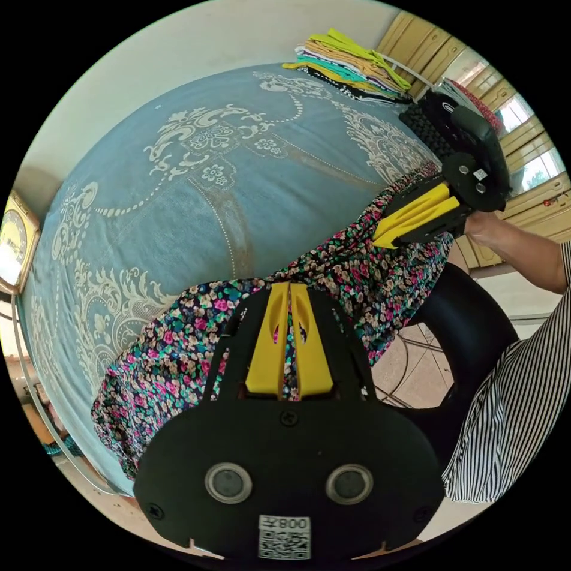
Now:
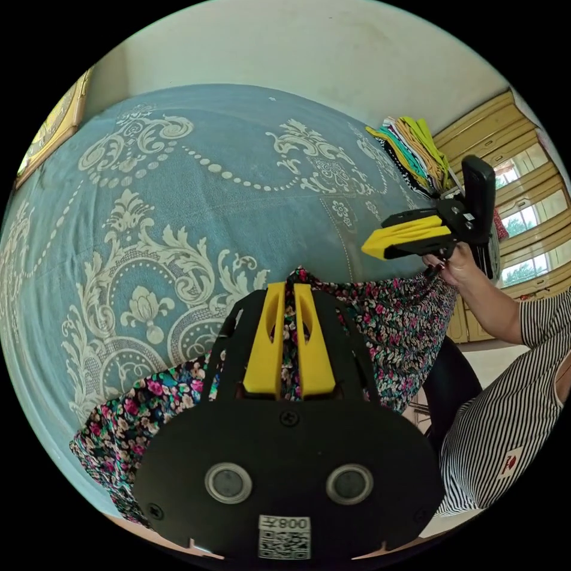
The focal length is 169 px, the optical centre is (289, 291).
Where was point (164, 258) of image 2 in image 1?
[100, 292]
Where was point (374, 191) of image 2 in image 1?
[275, 124]
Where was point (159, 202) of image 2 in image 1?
[91, 258]
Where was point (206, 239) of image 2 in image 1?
[112, 268]
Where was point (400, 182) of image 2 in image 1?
[333, 97]
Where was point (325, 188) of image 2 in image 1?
[196, 161]
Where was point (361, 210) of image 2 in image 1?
[244, 156]
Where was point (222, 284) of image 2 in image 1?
[124, 295]
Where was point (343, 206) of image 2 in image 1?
[218, 166]
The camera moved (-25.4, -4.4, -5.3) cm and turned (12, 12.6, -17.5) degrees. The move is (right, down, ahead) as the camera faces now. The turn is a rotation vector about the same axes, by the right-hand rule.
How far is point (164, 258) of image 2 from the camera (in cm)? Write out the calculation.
Match in image 1: (100, 292)
Lens distortion: too large to triangulate
Depth by eye ≈ 18.1 cm
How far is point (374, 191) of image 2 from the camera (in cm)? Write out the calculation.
Match in image 1: (275, 124)
Lens distortion: too large to triangulate
Depth by eye ≈ 43.0 cm
